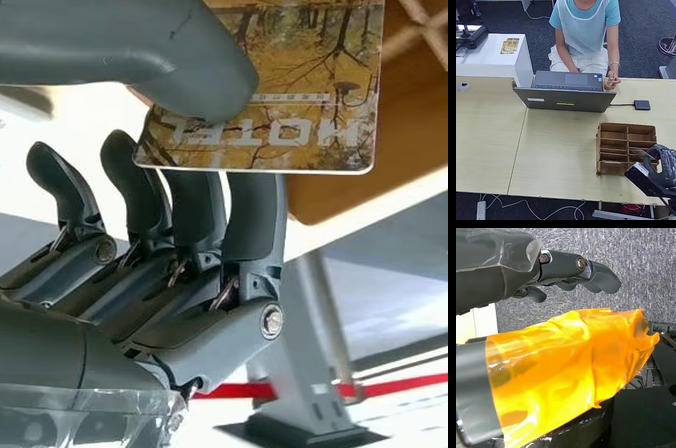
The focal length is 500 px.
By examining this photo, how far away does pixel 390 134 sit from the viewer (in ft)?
0.742

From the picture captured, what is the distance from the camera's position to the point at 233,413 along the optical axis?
1.475 meters

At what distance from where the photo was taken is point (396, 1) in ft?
0.601

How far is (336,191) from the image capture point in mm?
239

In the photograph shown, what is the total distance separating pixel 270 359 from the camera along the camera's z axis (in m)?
1.496

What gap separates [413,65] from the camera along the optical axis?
227mm

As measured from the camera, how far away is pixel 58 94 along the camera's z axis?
1.045ft

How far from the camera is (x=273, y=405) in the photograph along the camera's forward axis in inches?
57.77

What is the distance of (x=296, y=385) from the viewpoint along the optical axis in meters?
1.416
